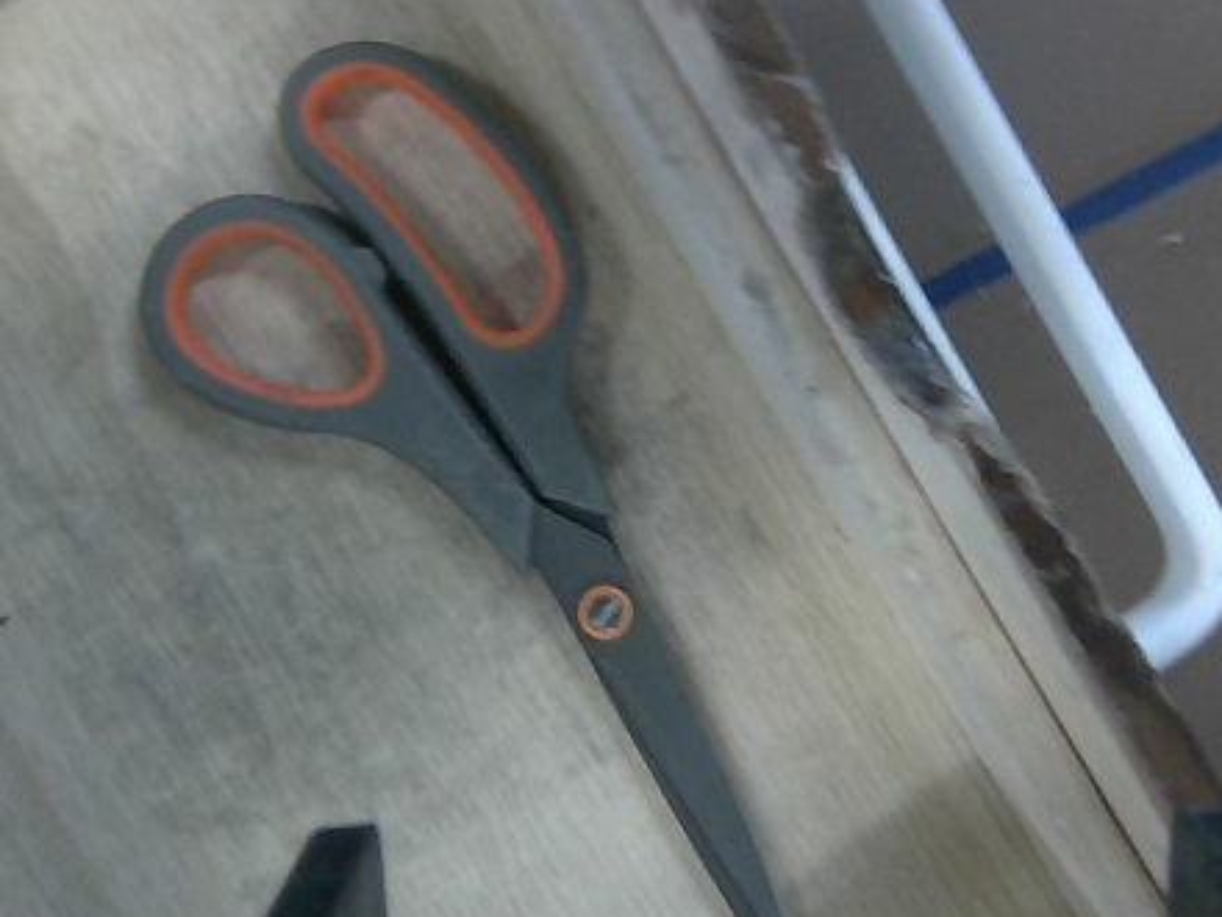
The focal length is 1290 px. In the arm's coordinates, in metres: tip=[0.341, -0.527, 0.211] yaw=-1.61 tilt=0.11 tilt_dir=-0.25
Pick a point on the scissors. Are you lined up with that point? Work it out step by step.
Scissors: pixel (448, 273)
Going straight down, the gripper lands at: (725, 669)
Offset right in the picture ≈ -0.053 m
Offset up in the picture ≈ 0.080 m
Picture right, in the arm's axes = (cos(yaw), sin(yaw)) = (cos(-1.61), sin(-1.61)) = (-0.039, -0.999)
Picture up, in the arm's axes = (-sin(yaw), cos(yaw)) = (0.999, -0.039)
Move = offset right × picture right + offset up × picture up = -0.053 × (-0.039, -0.999) + 0.080 × (0.999, -0.039) = (0.082, 0.050) m
Target = tip + move = (0.341, -0.527) + (0.082, 0.050) = (0.423, -0.477) m
Distance to move = √(0.082² + 0.050²) = 0.096 m
Lined up (within 0.02 m)? 0.096 ≥ 0.02, so no
